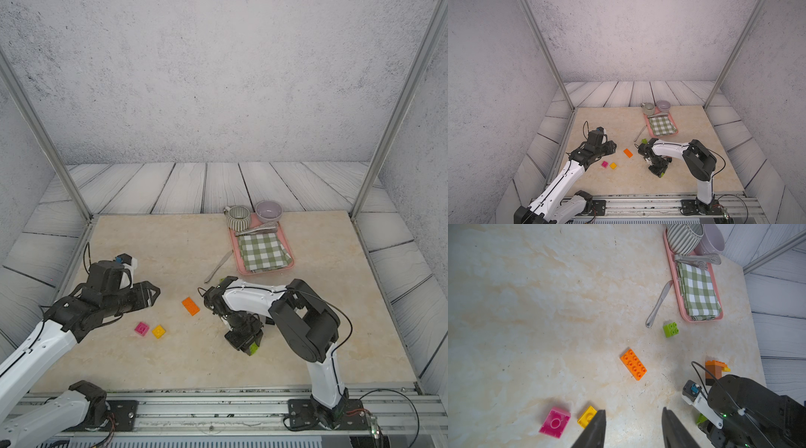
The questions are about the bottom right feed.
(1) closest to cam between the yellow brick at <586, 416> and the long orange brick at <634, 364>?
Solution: The yellow brick.
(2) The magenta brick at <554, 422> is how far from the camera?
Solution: 19.3 centimeters.
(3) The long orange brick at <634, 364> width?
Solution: 3.2 centimeters.
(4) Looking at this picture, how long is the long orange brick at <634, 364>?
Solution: 6.1 centimeters.
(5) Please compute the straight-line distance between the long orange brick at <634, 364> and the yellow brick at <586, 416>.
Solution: 12.8 centimeters.
